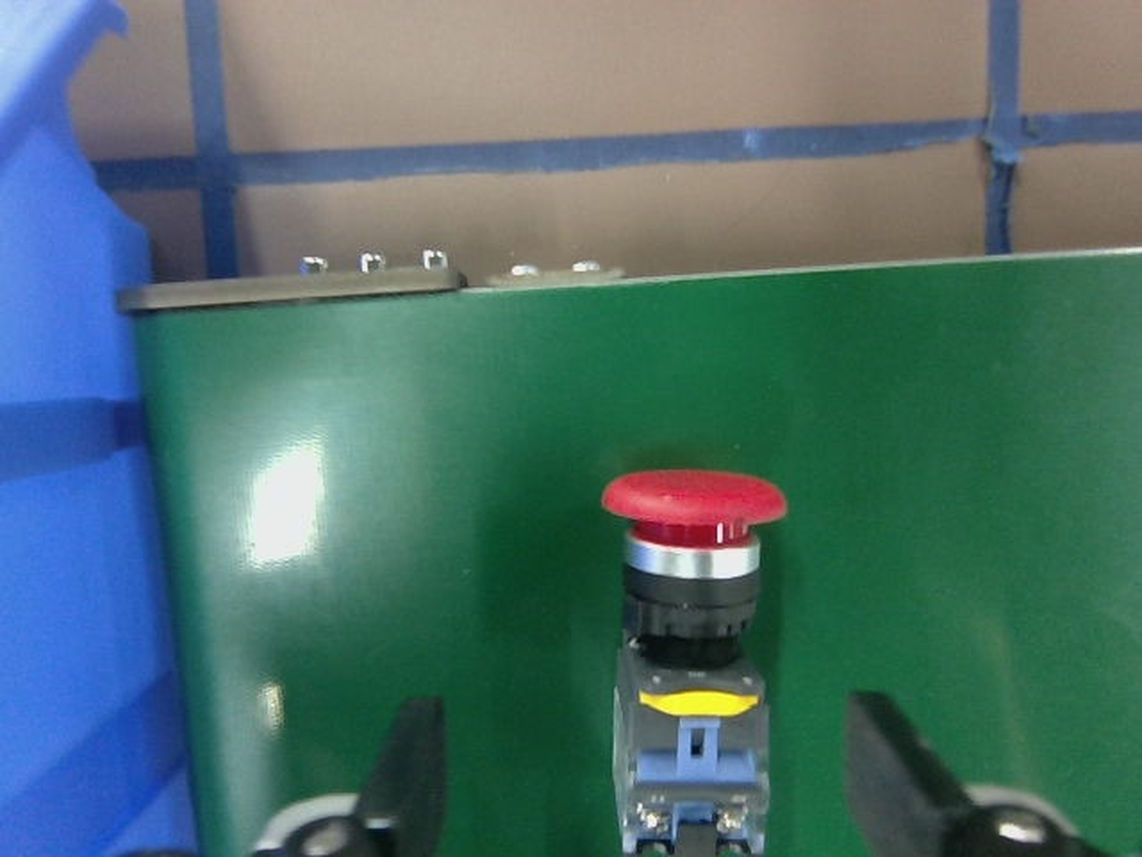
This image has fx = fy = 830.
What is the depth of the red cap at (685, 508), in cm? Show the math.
True size: about 4.2 cm
Endpoints: (605, 508), (786, 508)
Size in the image = 786 - 605 = 181 px
Distance from the camera = focal length * true size / size in the image = 830 * 4.2 / 181 = 19.3 cm
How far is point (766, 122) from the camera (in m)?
0.288
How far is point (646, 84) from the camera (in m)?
0.287
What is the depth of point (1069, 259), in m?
0.208
